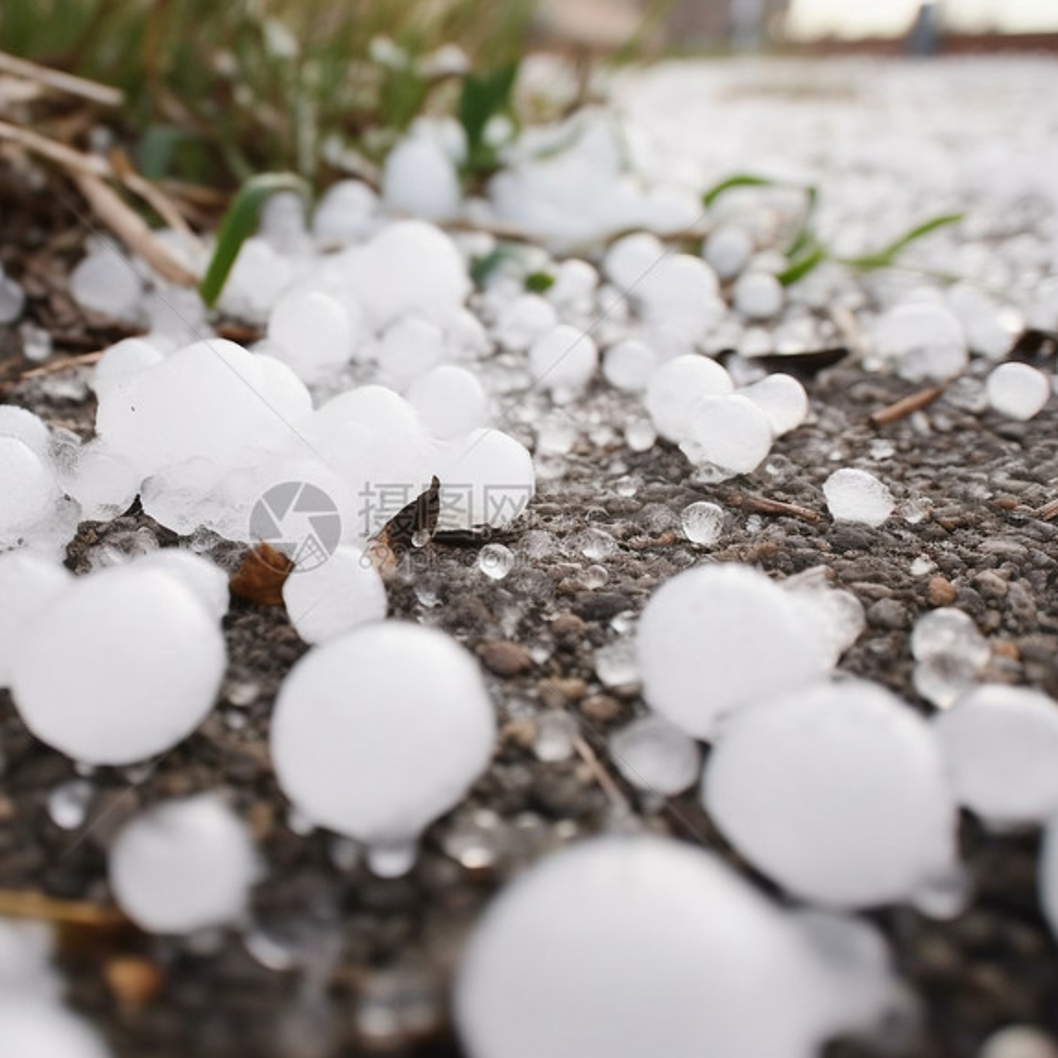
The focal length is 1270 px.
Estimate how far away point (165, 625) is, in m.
0.106
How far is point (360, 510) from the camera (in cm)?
13.9
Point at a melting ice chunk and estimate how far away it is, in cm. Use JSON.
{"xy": [835, 794], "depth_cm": 9.5}
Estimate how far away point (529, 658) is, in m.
0.124
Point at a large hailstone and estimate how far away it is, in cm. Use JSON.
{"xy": [383, 735], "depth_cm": 9.9}
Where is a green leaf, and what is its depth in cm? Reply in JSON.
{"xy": [242, 228], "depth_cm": 18.0}
